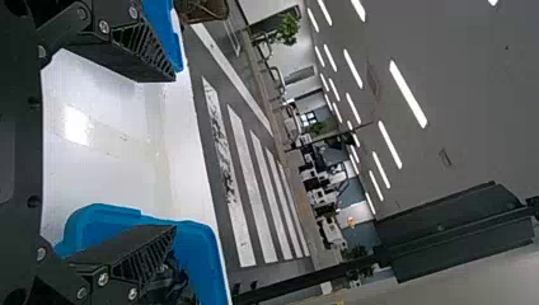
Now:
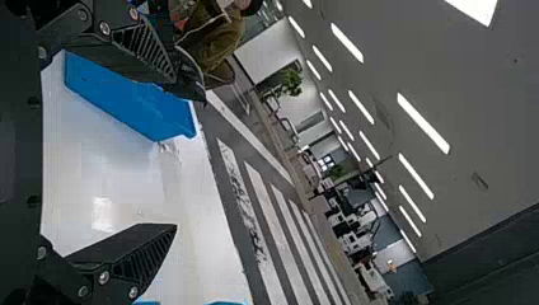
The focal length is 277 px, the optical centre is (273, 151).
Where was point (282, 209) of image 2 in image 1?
[258, 157]
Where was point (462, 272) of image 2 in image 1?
[406, 232]
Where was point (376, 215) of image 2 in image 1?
[347, 176]
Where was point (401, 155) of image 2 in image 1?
[380, 123]
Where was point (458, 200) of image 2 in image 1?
[422, 172]
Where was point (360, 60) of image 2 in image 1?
[362, 18]
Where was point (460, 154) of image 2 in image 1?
[437, 130]
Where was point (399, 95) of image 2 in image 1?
[392, 64]
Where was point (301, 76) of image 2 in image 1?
[299, 25]
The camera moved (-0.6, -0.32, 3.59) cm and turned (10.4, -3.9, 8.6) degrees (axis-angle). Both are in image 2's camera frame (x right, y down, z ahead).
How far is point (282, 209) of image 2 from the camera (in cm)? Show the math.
In image 1: (258, 157)
Lens distortion: small
Without the rotation = (258, 157) rotated by (-10.4, 3.9, -8.6) degrees = (282, 209)
Disparity in x = 282 - 282 = 0 px, too small to triangulate
Estimated depth ≈ 475.6 cm
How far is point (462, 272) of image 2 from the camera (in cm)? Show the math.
In image 1: (406, 232)
Lens distortion: small
Without the rotation = (406, 232) rotated by (-10.4, 3.9, -8.6) degrees = (456, 269)
Disparity in x = 456 - 462 = -6 px, too small to triangulate
Estimated depth ≈ 131.1 cm
